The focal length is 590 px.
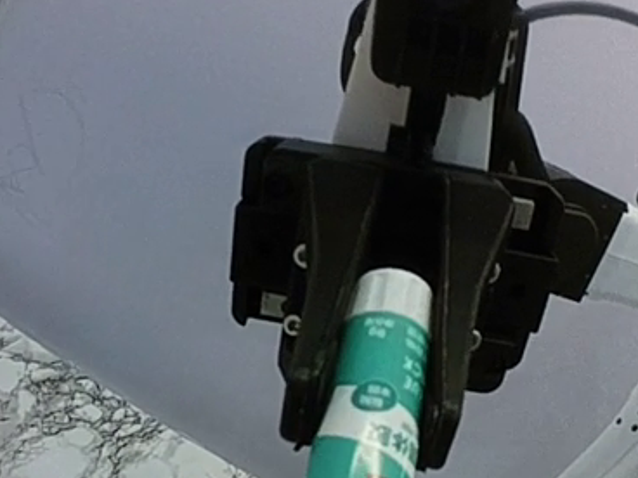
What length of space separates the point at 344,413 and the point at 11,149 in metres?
0.661

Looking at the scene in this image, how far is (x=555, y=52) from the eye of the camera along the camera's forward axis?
1.774ft

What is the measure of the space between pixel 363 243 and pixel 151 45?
534 millimetres

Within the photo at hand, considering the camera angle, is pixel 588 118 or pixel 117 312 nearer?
pixel 588 118

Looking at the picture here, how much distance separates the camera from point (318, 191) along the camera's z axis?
14.9 centimetres

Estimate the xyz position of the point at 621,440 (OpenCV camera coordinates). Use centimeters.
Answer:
(23.7, 15.4, 39.6)

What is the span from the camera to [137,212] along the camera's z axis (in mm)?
623

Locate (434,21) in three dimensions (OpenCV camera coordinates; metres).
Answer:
(0.030, -0.056, 0.142)

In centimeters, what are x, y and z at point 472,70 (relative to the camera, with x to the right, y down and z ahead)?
(4.1, -4.5, 14.8)

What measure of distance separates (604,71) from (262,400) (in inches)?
20.31

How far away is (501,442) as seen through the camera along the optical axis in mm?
632

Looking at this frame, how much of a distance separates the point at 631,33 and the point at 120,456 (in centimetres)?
66.6

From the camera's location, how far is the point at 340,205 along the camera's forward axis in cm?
14.4

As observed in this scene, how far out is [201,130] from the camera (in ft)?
1.963

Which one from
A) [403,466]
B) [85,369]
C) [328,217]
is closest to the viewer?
[403,466]

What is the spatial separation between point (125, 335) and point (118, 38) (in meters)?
0.337

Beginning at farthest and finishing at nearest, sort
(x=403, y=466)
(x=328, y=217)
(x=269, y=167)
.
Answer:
(x=269, y=167) → (x=328, y=217) → (x=403, y=466)

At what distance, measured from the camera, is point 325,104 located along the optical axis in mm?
579

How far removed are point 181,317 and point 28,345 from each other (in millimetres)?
176

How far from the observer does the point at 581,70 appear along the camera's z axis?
21.27 inches

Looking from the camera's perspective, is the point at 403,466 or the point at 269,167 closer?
the point at 403,466

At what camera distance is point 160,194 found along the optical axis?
0.616m

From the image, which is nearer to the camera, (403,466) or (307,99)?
(403,466)
